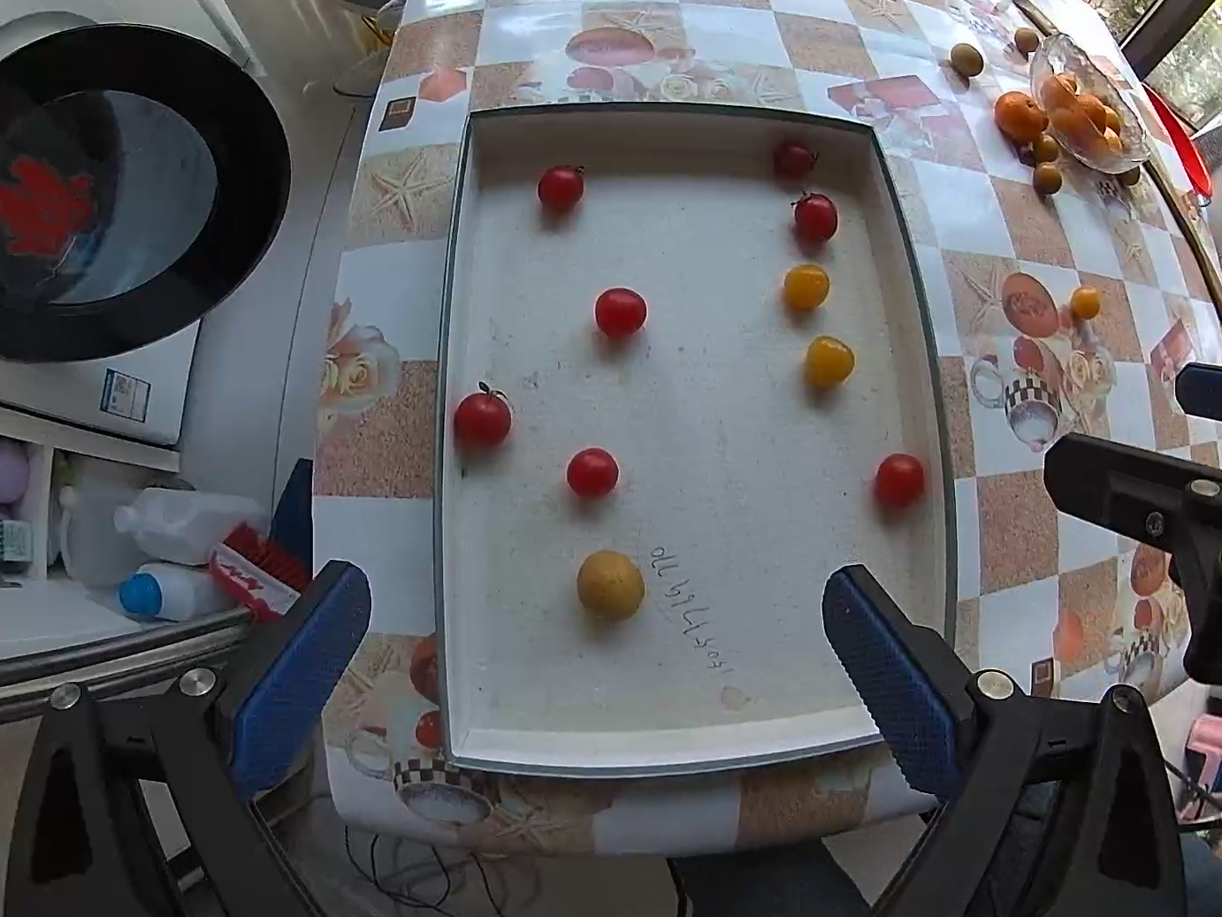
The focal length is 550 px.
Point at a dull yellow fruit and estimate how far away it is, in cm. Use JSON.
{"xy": [608, 585], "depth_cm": 19.5}
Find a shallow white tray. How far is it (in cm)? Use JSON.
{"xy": [912, 301], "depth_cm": 21.8}
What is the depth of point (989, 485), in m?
0.23
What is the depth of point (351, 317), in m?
0.25
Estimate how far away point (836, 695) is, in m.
0.20
